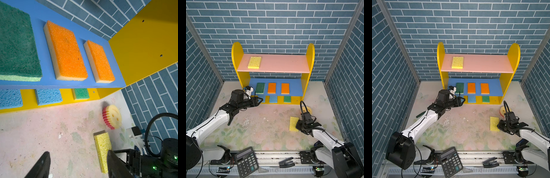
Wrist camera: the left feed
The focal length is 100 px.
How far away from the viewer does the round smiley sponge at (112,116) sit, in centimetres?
That's 46.3 centimeters.
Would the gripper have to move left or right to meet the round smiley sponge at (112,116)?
Right, I think.
